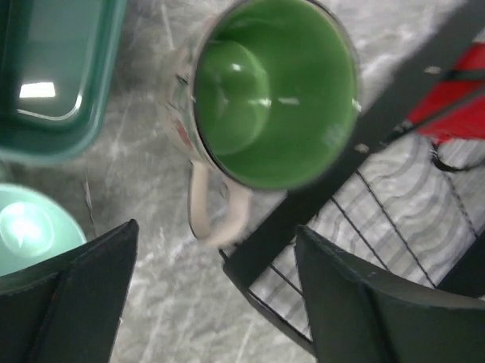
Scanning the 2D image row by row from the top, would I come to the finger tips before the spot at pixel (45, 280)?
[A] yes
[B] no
[A] yes
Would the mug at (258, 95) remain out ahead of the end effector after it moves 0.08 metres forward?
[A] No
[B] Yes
[B] Yes
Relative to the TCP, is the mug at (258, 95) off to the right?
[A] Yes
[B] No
[A] Yes
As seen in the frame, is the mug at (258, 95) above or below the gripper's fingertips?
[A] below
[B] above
[B] above
